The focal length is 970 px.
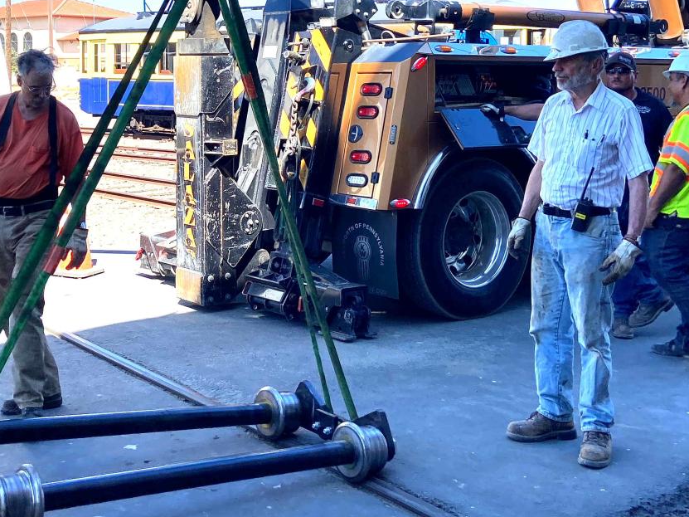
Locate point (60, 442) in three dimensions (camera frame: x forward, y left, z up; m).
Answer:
(4.81, 1.41, -0.92)

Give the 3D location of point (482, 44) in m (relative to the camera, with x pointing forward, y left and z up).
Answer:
(7.20, -1.02, 1.59)

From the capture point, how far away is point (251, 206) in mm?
7318

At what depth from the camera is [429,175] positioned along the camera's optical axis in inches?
266

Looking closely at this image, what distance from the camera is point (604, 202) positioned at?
4586 mm

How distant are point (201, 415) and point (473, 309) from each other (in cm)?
330

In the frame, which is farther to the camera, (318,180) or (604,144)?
(318,180)

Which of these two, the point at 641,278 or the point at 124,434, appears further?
the point at 641,278

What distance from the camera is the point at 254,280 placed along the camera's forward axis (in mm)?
7201

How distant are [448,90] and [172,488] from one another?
13.6ft

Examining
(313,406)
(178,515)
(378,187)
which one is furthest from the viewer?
(378,187)

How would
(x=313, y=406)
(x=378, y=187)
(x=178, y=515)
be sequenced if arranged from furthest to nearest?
1. (x=378, y=187)
2. (x=313, y=406)
3. (x=178, y=515)

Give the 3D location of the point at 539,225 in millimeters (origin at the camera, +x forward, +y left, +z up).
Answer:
(4849, -973, 166)

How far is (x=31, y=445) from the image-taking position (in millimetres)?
4756

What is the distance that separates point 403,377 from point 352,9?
2.61 metres

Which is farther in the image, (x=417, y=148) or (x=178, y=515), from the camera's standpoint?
(x=417, y=148)

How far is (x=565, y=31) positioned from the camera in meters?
4.50

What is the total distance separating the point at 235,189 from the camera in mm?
7357

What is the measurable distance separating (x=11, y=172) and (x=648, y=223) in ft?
12.7

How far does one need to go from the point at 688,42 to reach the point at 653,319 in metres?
3.82

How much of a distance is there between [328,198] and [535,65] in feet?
6.71

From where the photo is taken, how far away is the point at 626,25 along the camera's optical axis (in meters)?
9.03

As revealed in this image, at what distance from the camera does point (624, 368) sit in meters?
6.17
